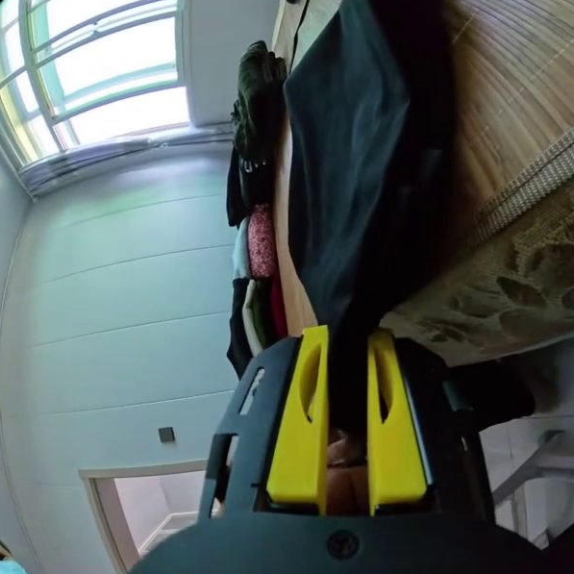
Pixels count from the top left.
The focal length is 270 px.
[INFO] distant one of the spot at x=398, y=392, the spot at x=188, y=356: The spot at x=188, y=356.
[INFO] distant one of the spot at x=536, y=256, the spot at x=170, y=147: The spot at x=170, y=147.
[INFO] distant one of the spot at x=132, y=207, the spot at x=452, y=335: The spot at x=132, y=207.
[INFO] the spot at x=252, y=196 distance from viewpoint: 989 mm.
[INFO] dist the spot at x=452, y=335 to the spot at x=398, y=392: 134 mm.
